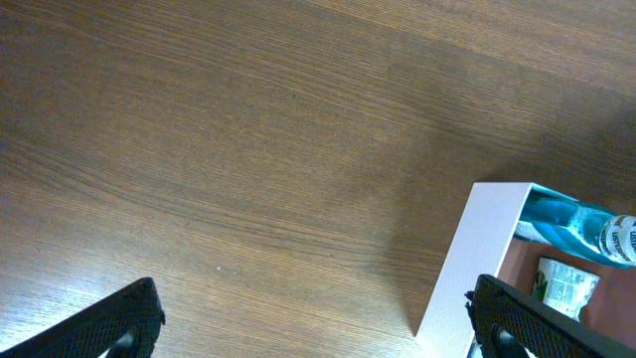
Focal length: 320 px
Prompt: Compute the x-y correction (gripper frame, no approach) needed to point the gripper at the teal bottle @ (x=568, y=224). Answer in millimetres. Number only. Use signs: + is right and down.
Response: [182, 59]

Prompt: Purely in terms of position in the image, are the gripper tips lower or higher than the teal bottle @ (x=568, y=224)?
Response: lower

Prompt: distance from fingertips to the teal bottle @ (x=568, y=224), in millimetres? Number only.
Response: 229

